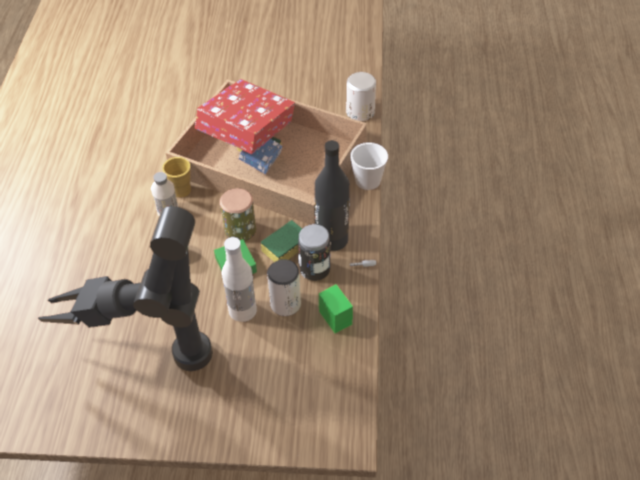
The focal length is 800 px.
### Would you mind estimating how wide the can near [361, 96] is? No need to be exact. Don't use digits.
Seven centimetres.

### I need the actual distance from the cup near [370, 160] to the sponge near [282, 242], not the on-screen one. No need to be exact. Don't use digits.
Thirty-three centimetres.

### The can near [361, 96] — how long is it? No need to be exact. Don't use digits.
Twelve centimetres.

